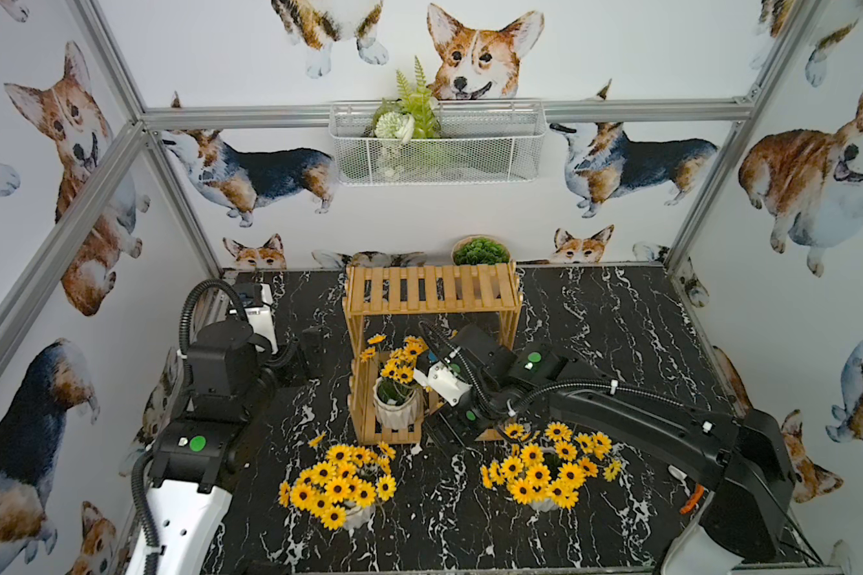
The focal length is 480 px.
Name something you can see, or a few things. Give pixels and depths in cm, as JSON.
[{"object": "green fern white flower", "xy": [406, 117], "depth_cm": 82.8}, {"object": "pink pot green plant", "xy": [473, 249], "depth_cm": 111.1}]
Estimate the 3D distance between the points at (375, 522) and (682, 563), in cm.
47.9
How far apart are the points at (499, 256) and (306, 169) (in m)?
0.47
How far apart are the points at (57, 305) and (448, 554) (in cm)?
73.6
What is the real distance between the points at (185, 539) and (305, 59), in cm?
79.8
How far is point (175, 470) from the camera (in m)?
0.46
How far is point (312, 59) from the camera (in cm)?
87.7
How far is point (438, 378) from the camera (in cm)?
73.4
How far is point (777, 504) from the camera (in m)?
0.41
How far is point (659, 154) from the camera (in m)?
1.04
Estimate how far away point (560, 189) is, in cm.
111.2
